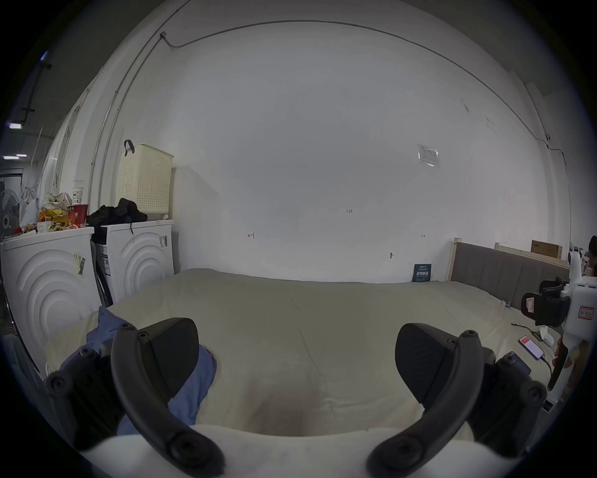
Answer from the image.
In camera coordinates, the spot at pixel 306,189 has a depth of 1.12 meters.
In camera coordinates, the spot at pixel 406,227 has a depth of 1.12 meters.
The range from the camera to the spot at pixel 216,197 is 1.16 meters.
From where the picture was taken, the spot at pixel 435,251 is about 1.12 meters away.
Going straight from the spot at pixel 351,128 to the spot at pixel 435,251 covers 1.13 meters.
The camera is separated from the spot at pixel 351,128 by 1.06 meters.
Relative to the camera, the spot at pixel 452,203 sits at a depth of 1.07 meters.
